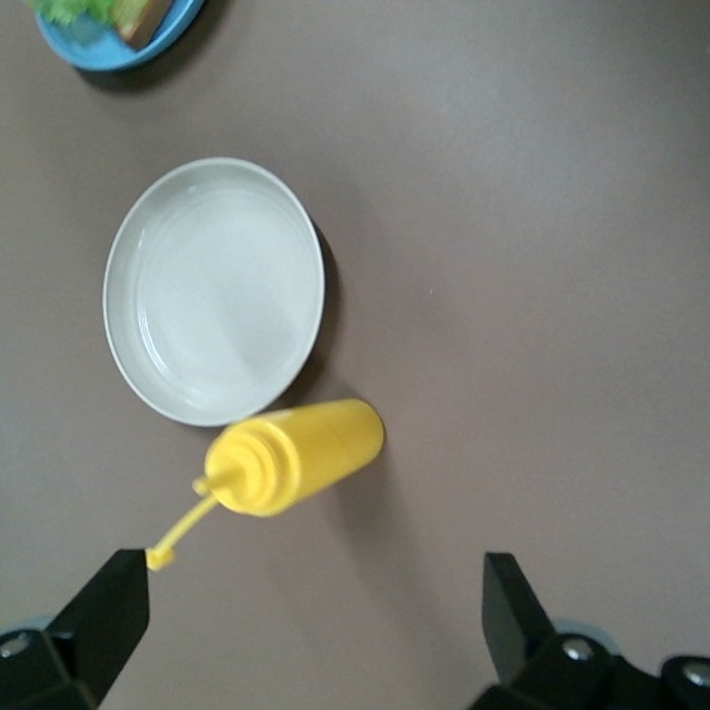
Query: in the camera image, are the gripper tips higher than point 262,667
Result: yes
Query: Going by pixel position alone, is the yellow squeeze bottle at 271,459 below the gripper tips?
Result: no
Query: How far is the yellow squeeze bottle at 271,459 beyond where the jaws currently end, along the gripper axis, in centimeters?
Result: 9.7 cm
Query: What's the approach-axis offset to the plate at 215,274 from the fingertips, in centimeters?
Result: 29.5 cm
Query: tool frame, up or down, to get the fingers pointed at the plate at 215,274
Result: up
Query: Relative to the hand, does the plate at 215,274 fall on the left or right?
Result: left
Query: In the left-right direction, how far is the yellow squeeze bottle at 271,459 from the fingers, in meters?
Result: 0.028 m to the left
